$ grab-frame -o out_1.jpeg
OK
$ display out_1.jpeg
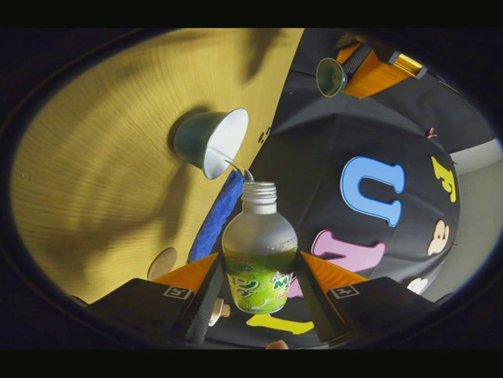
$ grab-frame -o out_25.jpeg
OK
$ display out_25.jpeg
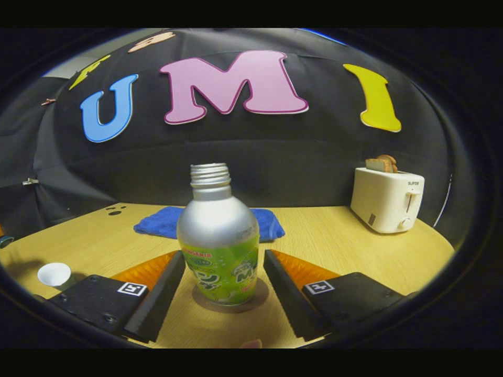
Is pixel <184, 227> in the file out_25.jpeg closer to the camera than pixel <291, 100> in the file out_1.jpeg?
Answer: Yes.
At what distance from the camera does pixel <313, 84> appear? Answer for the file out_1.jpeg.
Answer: 0.455 metres.
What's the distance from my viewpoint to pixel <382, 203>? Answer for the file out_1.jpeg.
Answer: 0.436 metres.
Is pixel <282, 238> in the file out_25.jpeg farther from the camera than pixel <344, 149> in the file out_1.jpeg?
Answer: No.
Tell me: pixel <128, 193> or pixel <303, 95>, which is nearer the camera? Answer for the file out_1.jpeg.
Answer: Pixel <128, 193>.
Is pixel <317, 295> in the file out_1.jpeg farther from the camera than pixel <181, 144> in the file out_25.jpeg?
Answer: No.
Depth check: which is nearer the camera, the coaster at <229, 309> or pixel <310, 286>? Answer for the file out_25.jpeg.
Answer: Pixel <310, 286>.
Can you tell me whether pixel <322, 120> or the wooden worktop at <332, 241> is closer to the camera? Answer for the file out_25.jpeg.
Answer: The wooden worktop at <332, 241>.
